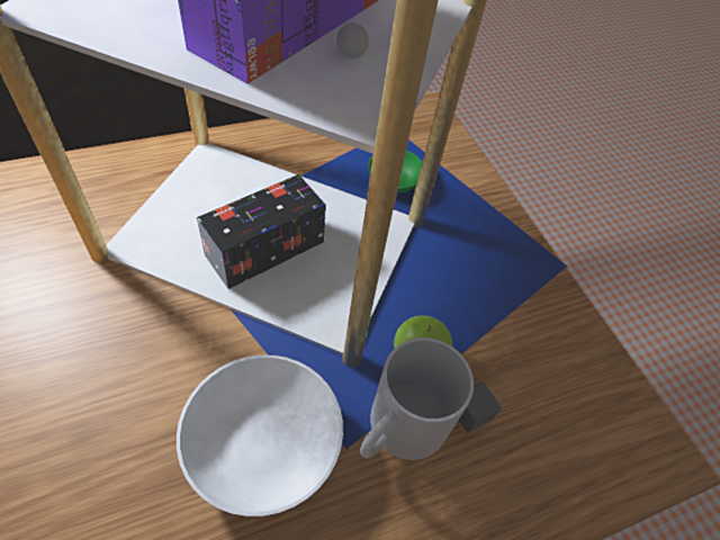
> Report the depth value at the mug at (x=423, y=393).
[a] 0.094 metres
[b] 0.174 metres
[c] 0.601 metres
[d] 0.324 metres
[c]
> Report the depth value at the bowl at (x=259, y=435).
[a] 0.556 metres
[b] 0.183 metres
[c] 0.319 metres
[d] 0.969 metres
[a]
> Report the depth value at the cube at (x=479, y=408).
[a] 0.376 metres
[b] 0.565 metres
[b]
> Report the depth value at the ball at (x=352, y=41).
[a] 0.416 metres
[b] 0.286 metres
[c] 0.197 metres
[a]
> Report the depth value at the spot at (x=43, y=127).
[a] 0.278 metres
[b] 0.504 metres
[b]
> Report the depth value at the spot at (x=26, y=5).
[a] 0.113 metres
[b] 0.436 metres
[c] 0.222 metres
[b]
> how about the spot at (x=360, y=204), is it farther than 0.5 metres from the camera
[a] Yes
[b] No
[a]
